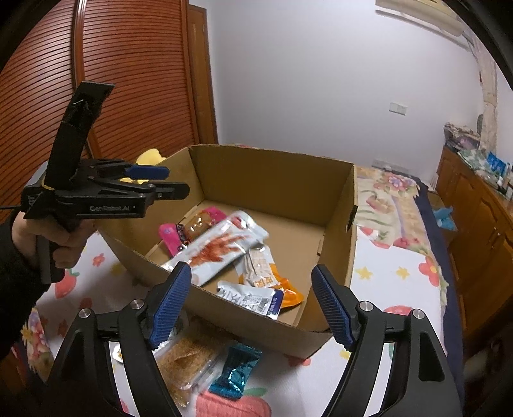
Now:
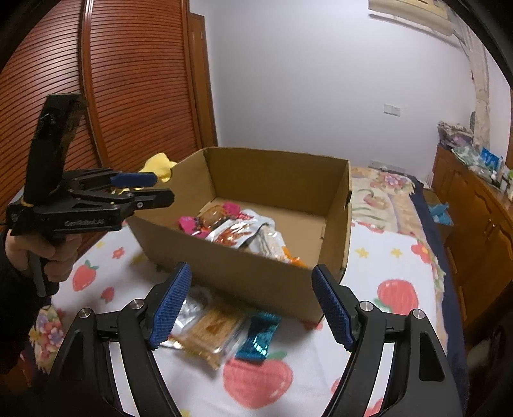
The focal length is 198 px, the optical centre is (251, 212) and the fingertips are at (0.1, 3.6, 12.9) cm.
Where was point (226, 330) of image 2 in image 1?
[198, 364]
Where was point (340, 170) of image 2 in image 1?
[344, 175]
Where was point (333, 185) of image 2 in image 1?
[335, 191]
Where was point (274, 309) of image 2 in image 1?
[255, 340]
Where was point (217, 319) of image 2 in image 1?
[188, 350]
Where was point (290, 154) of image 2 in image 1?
[286, 154]
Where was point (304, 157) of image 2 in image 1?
[303, 158]
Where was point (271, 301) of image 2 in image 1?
[254, 330]
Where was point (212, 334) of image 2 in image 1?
[181, 368]
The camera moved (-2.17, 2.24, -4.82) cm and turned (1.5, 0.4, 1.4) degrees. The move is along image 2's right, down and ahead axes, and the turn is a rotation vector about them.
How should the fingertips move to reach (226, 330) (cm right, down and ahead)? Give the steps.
Match in image 1: (198, 364)
Lens distortion: too large to triangulate
Depth: about 18.8 cm
Right of the camera: about -2.7 cm
Down from the camera: about 13.0 cm
Offset = (right, down, depth) - fingertips = (-2.7, 13.0, 18.8) - (0.1, 3.6, 12.9) = (-2.8, 9.4, 5.9) cm
Between the fingers? no
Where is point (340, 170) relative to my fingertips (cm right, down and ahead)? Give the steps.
Match in image 1: (344, 175)
Lens distortion: small
Without the rotation = (344, 175) rotated by (-1.5, -0.4, -1.4) degrees = (341, 178)
Parallax in y = 178 - 170 = 8 px, too small to triangulate
Depth: about 31.4 cm
Right of the camera: about 15.4 cm
Down from the camera: about -7.3 cm
Offset = (right, down, depth) - fingertips = (15.4, -7.3, 31.4) - (0.1, 3.6, 12.9) = (15.3, -10.9, 18.5) cm
Between the fingers? no
